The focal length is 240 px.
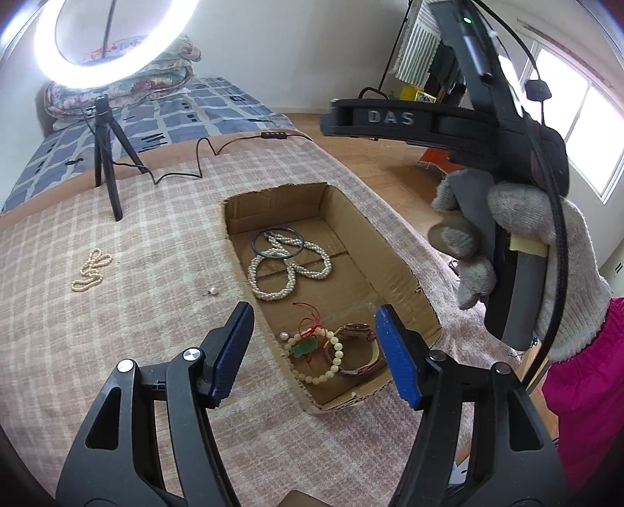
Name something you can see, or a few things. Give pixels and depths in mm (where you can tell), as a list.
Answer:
- black tripod (107,152)
- long pearl necklace (289,269)
- small pearl strand (91,269)
- single pearl earring (211,291): 255 mm
- watch (361,347): 248 mm
- open cardboard box (406,273): 273 mm

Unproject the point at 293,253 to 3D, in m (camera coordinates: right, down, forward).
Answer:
(-0.024, 0.010, 0.296)

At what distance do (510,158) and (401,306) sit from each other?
238 mm

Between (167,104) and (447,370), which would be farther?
(167,104)

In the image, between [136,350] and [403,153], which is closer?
[136,350]

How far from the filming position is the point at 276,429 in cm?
17.7

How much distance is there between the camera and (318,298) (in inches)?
11.22

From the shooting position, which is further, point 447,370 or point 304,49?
point 304,49

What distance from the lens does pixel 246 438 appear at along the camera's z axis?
16.4 cm

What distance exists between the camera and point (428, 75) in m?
1.589

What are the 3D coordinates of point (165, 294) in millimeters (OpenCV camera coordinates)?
(-173, 57, 239)

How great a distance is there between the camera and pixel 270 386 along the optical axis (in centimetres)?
20.6

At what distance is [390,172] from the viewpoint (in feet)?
4.505

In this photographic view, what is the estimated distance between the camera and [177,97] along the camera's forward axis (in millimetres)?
764

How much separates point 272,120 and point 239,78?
1011mm

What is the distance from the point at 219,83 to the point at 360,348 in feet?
4.555

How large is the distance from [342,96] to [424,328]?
215.2 cm

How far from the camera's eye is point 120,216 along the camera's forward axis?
0.292 metres
